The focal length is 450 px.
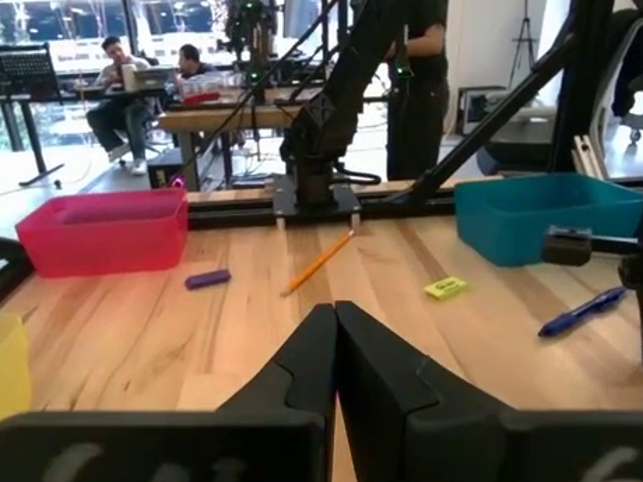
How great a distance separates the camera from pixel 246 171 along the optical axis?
3.08 metres

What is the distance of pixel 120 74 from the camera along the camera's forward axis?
3.30 metres

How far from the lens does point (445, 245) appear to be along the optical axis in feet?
1.90

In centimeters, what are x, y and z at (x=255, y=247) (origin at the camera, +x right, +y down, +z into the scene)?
(-8.8, 0.9, 58.6)

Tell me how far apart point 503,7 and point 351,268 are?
13.561ft

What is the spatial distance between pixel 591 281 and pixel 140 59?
357.3cm

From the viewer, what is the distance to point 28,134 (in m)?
3.50

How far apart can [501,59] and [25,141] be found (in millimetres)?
4180

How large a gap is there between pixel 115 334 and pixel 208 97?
168.9cm

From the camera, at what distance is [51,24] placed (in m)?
3.40

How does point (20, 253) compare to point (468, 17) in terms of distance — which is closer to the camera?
point (20, 253)

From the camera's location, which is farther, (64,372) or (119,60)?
(119,60)

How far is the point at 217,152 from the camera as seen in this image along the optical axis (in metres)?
2.92

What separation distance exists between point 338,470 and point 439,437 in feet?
0.84

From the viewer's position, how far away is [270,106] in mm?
1820

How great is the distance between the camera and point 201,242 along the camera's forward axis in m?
0.60

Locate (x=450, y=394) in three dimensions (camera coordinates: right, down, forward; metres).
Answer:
(0.018, 0.021, 0.063)

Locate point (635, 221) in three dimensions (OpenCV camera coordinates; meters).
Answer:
(0.348, -0.022, 0.526)

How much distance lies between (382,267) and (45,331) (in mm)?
358

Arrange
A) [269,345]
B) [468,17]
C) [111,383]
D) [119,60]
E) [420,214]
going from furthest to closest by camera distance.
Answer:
1. [468,17]
2. [119,60]
3. [420,214]
4. [269,345]
5. [111,383]

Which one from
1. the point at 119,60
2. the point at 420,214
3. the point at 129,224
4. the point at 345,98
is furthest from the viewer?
the point at 119,60

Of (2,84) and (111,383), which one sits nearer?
(111,383)

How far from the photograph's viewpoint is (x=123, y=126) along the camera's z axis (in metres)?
3.45
